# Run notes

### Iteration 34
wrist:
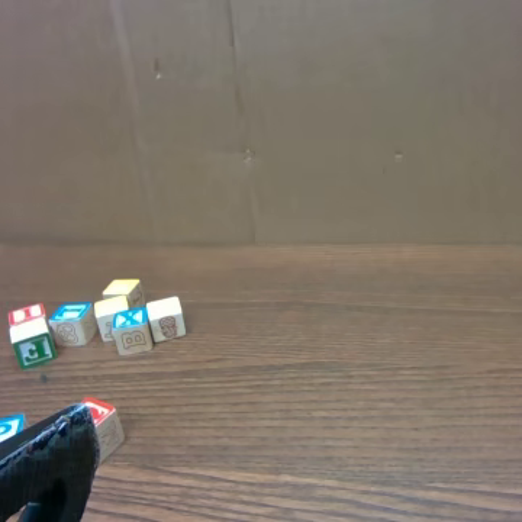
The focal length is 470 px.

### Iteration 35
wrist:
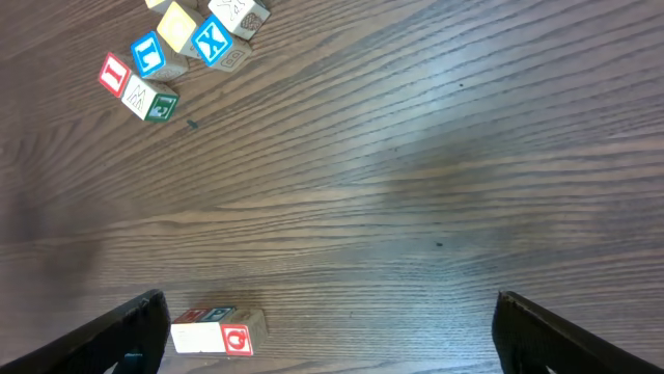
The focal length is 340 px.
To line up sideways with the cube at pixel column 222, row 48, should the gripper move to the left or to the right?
Left.

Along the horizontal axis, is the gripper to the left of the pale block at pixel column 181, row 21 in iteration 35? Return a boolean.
False

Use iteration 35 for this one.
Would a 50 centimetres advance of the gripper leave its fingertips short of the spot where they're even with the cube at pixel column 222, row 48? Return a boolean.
False

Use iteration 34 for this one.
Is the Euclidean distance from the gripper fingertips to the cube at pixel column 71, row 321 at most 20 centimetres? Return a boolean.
False

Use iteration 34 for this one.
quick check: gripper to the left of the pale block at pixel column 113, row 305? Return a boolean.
False

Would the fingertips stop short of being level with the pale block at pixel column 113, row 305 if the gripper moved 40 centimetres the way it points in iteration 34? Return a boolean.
False

